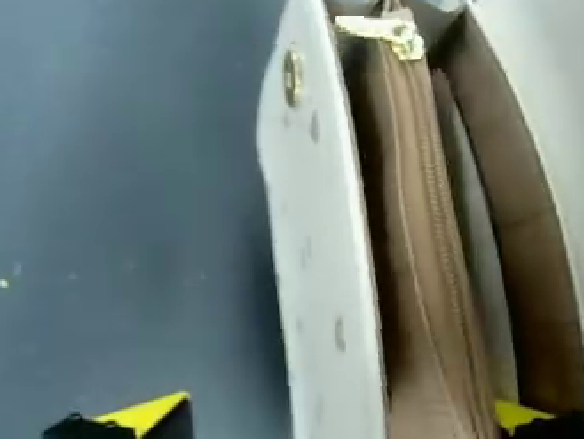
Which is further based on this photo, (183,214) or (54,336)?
(183,214)

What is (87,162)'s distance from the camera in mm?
172

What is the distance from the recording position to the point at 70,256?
162 mm

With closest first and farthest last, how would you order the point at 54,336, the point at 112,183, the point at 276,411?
the point at 54,336 → the point at 112,183 → the point at 276,411

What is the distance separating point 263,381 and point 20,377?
0.135 metres

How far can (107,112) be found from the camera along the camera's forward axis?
180 mm

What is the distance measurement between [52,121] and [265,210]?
0.431 feet

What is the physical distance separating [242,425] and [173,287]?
3.40 inches

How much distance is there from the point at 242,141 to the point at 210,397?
143mm

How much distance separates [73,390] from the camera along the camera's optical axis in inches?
5.91

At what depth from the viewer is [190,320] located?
0.186 metres

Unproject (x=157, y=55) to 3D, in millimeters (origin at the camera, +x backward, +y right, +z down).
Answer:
(-197, -80, -96)

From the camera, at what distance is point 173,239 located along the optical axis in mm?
188

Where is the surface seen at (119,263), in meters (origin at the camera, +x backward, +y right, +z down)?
(-0.173, -0.086, 0.020)

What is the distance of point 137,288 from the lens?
17.6 centimetres

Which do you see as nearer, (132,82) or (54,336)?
(54,336)

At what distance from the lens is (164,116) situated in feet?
0.640

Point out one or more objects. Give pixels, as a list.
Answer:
- brown zip pocket [423, 299]
